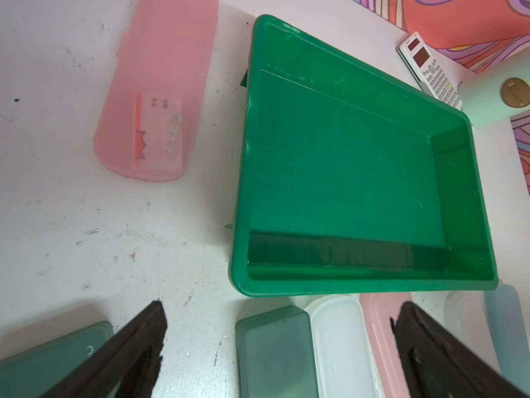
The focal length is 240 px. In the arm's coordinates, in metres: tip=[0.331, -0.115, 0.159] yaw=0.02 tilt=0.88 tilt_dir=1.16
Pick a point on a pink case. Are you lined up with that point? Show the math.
Pink case: pixel (144, 139)
Going straight down, the gripper lands at: (208, 283)
Gap right in the image ≈ -0.068 m
Gap up in the image ≈ 0.112 m
Image right, in the arm's axes = (cos(yaw), sin(yaw)) = (cos(0.02), sin(0.02)) = (1.000, 0.020)
Image up, in the arm's axes = (-sin(yaw), cos(yaw)) = (-0.020, 1.000)
Move = gap right × image right + gap up × image up = -0.068 × (1.000, 0.020) + 0.112 × (-0.020, 1.000) = (-0.070, 0.111) m
Goal = tip + move = (0.331, -0.115) + (-0.070, 0.111) = (0.261, -0.004) m
Length of the move = √((-0.070)² + 0.111²) = 0.131 m
Lined up (within 0.02 m)? 0.131 ≥ 0.02, so no
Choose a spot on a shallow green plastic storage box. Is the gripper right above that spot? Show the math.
Shallow green plastic storage box: pixel (361, 213)
Going straight down, the gripper lands at: (208, 283)
Gap right in the image ≈ 0.190 m
Gap up in the image ≈ 0.073 m
Image right, in the arm's axes = (cos(yaw), sin(yaw)) = (cos(0.02), sin(0.02)) = (1.000, 0.020)
Image up, in the arm's axes = (-sin(yaw), cos(yaw)) = (-0.020, 1.000)
Move = gap right × image right + gap up × image up = 0.190 × (1.000, 0.020) + 0.073 × (-0.020, 1.000) = (0.189, 0.077) m
Goal = tip + move = (0.331, -0.115) + (0.189, 0.077) = (0.520, -0.038) m
Length of the move = √(0.189² + 0.077²) = 0.204 m
Lined up (within 0.02 m)? 0.204 ≥ 0.02, so no
